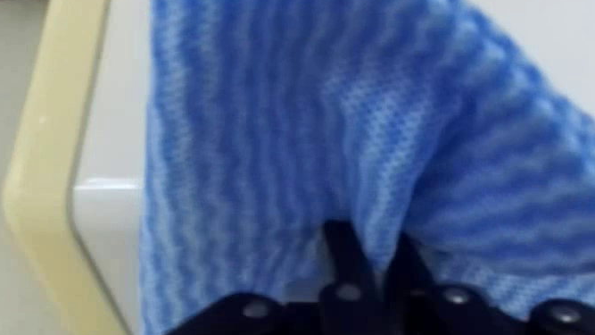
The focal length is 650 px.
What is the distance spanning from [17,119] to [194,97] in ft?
1.42

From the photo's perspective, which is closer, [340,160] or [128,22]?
[340,160]

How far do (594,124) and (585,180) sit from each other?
0.044 ft

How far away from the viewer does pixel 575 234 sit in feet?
0.49

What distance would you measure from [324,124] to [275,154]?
1.3 centimetres

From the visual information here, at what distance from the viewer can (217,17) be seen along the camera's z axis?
5.15 inches

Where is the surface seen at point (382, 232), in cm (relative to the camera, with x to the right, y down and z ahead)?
(1.9, 1.5, 14.9)

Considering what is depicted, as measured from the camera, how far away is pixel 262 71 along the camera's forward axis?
13.9cm

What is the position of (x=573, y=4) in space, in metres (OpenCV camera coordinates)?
(0.077, -0.046, 0.195)

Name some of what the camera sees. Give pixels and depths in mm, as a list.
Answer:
- bright-blue striped cloth (247, 97): 141 mm

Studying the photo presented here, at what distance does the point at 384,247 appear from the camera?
15.0cm

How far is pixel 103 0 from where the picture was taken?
0.20m

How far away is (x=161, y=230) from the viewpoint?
0.508 feet

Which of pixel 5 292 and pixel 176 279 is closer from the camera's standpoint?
pixel 176 279

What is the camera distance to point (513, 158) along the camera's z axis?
14.6 cm

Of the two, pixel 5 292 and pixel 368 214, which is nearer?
pixel 368 214

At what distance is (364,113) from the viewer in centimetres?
14.4

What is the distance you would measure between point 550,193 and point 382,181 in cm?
3.6
